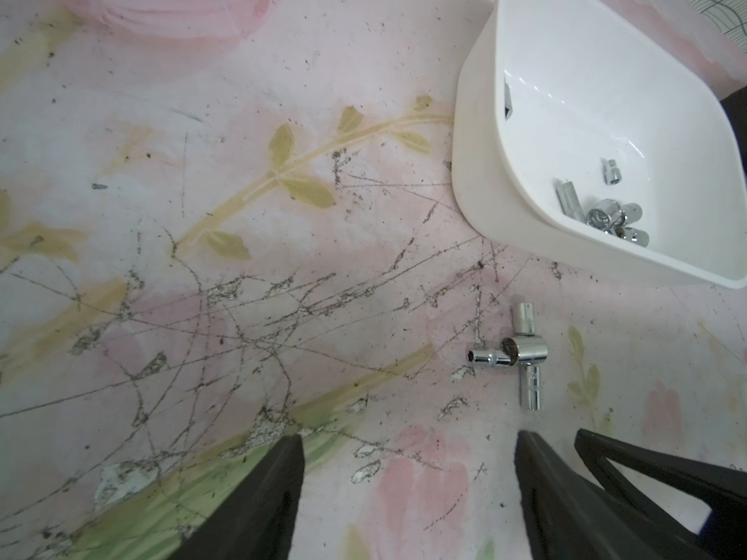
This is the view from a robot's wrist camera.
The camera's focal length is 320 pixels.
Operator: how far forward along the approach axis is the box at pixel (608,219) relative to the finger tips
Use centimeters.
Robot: ~18.3 centimeters
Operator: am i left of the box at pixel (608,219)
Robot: yep
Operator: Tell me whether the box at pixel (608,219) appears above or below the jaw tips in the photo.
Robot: above
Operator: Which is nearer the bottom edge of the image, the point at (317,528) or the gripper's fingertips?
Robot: the point at (317,528)
